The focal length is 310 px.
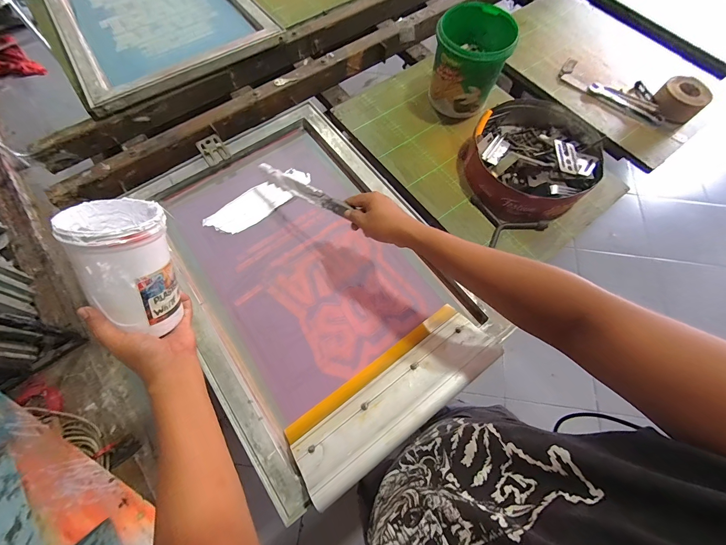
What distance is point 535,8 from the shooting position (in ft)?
3.067

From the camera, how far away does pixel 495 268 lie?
377 mm

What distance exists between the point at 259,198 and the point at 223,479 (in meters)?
0.512

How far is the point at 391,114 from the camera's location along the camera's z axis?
771 mm

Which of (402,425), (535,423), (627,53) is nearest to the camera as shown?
(402,425)

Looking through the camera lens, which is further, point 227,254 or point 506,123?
point 506,123

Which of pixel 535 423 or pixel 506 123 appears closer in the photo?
pixel 506 123

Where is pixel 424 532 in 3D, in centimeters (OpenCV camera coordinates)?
(5.6, 23.9, 28.6)

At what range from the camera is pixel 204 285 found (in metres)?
0.587

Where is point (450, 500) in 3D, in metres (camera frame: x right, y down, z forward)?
(0.079, 0.205, 0.280)

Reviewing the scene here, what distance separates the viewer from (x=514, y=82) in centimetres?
84.5

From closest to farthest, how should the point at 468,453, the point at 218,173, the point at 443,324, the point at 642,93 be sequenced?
the point at 468,453
the point at 443,324
the point at 218,173
the point at 642,93

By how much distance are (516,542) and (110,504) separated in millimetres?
1286

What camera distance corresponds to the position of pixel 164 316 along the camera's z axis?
0.390 meters

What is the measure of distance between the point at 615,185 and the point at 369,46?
2.270 feet

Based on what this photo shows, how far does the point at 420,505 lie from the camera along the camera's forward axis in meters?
0.303

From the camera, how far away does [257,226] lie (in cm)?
64.6

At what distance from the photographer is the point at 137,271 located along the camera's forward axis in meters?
0.344

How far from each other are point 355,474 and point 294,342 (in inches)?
8.98

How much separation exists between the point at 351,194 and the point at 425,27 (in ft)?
1.818

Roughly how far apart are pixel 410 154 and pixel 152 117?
62.6cm

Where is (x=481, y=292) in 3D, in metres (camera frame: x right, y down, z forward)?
(0.151, 0.025, 0.393)
